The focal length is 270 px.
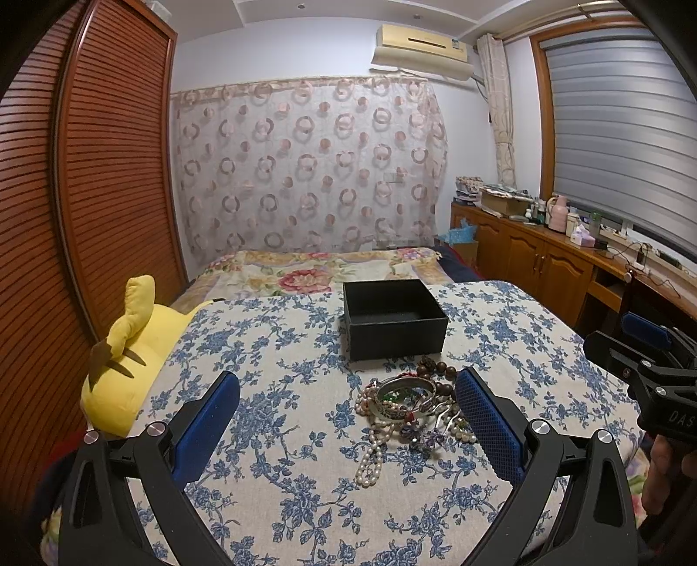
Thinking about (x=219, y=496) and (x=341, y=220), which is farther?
(x=341, y=220)

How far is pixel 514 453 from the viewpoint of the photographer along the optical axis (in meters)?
0.057

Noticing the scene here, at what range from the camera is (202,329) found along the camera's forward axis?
408 mm

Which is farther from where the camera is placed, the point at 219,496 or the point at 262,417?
the point at 262,417

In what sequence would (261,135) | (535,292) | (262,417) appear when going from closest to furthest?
1. (262,417)
2. (535,292)
3. (261,135)

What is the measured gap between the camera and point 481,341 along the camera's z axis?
367 mm

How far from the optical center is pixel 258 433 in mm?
238

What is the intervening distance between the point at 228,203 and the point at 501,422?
7.532 feet

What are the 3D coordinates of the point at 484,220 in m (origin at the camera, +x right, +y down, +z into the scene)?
(1.045, -0.584, 1.808)

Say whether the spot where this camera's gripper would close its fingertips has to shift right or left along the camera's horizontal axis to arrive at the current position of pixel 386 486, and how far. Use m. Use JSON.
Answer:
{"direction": "right", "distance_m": 0.033}

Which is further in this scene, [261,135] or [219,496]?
[261,135]

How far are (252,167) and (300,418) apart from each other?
2.105 meters

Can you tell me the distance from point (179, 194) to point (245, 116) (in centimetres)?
84.4

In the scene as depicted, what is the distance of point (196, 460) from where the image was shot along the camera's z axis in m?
0.063

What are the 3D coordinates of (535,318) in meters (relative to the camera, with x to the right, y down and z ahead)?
(0.351, 0.041, 0.414)

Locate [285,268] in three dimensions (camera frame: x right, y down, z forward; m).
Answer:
(-0.335, -0.147, 1.403)

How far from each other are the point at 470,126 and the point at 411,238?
49.44 inches

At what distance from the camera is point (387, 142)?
193.1 cm

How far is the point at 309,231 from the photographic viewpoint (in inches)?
85.88

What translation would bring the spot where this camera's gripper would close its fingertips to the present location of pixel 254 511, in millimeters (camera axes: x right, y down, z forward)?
(-78, 146, 29)

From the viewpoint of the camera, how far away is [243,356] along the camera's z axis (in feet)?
1.143

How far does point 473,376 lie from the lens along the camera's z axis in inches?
3.82

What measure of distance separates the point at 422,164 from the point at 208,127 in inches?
71.94

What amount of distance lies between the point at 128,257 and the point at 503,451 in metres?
1.118

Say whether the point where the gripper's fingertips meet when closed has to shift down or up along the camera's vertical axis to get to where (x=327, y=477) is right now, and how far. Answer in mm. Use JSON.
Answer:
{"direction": "down", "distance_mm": 126}

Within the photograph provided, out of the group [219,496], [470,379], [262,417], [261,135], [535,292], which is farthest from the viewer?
[261,135]

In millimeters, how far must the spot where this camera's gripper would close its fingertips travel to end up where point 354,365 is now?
214
